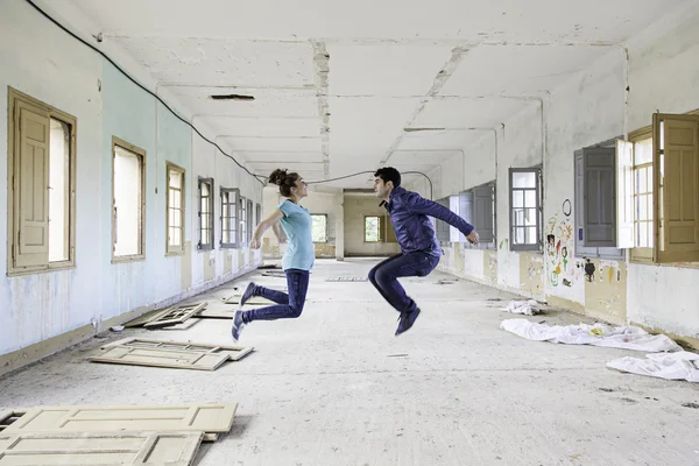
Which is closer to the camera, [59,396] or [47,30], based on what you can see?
[59,396]

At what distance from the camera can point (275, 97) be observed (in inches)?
284

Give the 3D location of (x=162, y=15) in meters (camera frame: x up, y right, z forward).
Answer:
(1.97, -1.70, 4.59)

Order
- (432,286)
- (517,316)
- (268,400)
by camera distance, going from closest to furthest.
1. (268,400)
2. (517,316)
3. (432,286)

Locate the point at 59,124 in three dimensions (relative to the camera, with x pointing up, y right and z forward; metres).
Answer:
(0.94, -2.49, 4.35)

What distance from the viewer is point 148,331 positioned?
5.16 metres

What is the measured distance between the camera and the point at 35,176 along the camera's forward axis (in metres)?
3.82

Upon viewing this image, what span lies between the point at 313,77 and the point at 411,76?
1223 millimetres

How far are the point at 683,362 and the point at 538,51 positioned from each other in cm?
342

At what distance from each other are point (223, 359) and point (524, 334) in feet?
9.26

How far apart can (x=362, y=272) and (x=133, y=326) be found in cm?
886

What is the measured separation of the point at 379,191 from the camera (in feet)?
12.2

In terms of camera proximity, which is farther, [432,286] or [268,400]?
[432,286]

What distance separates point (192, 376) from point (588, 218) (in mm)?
4301

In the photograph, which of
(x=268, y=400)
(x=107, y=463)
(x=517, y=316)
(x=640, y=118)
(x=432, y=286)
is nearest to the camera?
(x=107, y=463)

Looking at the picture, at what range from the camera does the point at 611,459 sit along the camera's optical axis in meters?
2.15

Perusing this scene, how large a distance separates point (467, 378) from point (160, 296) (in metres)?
4.76

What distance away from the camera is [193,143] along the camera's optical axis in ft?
28.1

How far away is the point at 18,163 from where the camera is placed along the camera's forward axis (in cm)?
359

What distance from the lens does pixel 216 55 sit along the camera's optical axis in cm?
558

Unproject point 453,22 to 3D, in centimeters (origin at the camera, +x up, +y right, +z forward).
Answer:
(195, 97, 470)

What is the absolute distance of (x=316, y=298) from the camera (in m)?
7.95

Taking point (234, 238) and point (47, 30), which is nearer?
point (47, 30)
